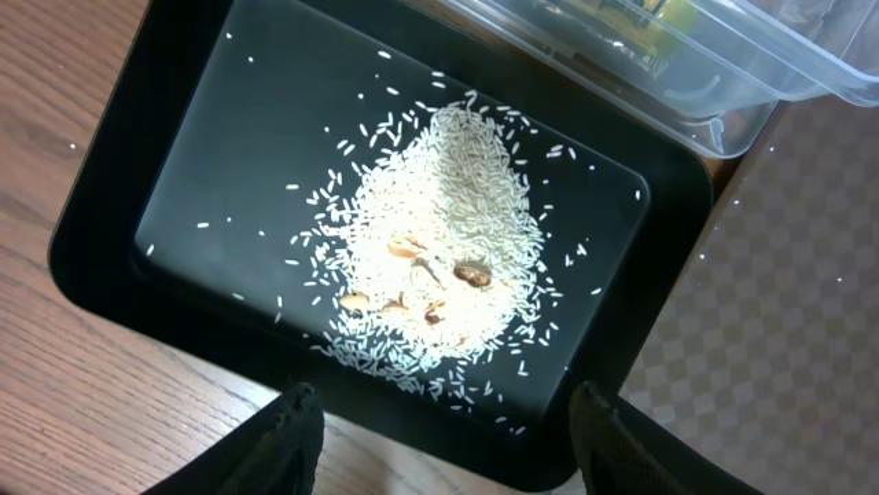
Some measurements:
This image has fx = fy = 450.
How long is a straight line from the fingertips to the black tray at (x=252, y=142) (mm)? Roughly is fine.
Answer: ~195 millimetres
